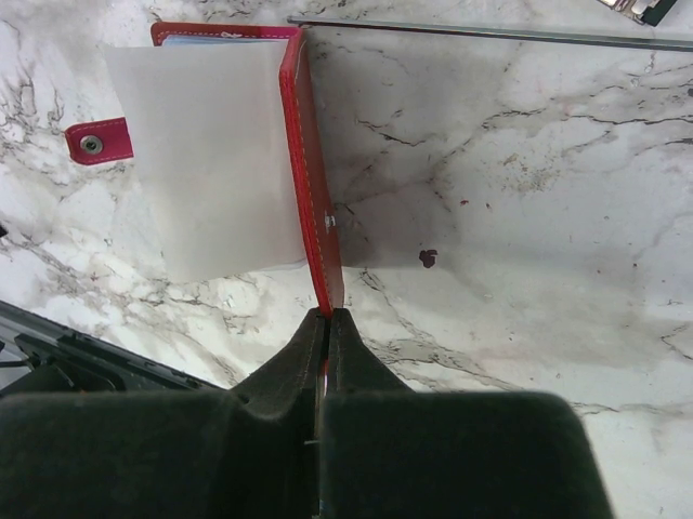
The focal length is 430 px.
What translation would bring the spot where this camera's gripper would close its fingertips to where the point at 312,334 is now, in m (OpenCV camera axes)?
(-0.004, 0.000, -0.033)

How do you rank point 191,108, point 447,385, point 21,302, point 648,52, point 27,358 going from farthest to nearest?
1. point 27,358
2. point 21,302
3. point 447,385
4. point 191,108
5. point 648,52

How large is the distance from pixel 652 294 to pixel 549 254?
0.117 feet

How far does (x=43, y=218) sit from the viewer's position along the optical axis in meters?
0.340

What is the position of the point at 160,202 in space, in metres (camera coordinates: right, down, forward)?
(-0.070, -0.022, 0.157)

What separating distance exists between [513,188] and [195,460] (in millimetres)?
145

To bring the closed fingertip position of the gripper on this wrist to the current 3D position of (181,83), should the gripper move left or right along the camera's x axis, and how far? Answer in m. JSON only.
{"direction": "left", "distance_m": 0.050}

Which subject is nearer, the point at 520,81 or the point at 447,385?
the point at 520,81

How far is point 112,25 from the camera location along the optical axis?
0.207m

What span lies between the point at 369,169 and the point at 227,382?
8.44 inches

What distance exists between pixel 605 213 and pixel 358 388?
11.0 centimetres

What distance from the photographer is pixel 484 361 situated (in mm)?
193

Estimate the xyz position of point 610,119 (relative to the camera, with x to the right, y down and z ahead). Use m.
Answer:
(0.079, -0.044, 0.127)

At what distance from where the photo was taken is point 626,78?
121 millimetres

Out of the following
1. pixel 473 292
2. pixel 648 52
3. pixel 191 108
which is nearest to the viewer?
pixel 648 52

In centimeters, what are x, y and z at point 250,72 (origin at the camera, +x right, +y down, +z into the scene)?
(-3.3, -6.4, 14.2)

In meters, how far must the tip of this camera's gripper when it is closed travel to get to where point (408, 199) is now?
0.059

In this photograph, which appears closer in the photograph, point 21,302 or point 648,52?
point 648,52

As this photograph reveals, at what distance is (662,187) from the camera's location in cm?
12.9

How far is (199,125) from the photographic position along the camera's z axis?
14.6 cm

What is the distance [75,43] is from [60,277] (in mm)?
230

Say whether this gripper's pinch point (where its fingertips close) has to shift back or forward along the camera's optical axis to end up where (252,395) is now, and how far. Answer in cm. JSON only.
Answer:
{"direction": "back", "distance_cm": 7.3}

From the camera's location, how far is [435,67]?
0.145 m

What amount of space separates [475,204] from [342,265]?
73mm

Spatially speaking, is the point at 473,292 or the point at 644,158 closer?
the point at 644,158

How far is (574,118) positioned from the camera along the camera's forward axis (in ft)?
0.432

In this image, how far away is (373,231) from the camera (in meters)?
0.189
